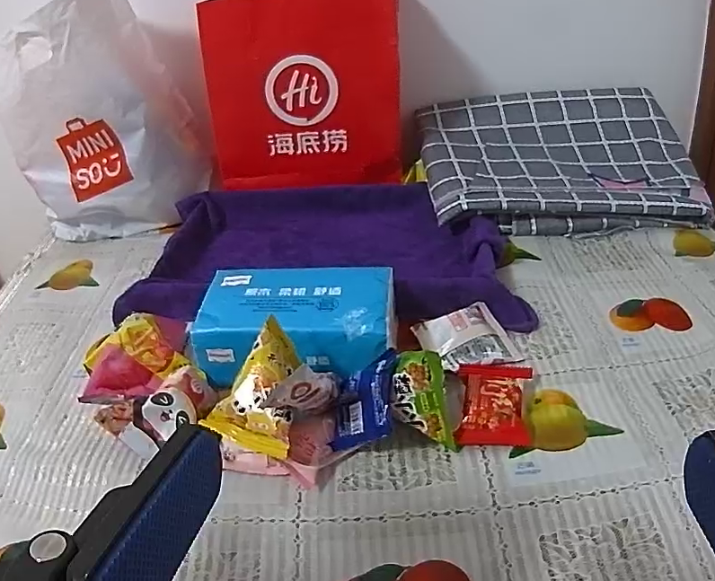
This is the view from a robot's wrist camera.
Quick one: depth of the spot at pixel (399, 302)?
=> 48.4 centimetres.
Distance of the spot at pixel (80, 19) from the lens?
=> 49.6 centimetres.
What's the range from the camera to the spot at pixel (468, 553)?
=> 29.9 centimetres.
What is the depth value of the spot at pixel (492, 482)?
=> 33.6 centimetres.
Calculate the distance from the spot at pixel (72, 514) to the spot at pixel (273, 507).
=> 15.4 centimetres.
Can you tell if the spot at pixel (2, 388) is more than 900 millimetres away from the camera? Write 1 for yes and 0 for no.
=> 0
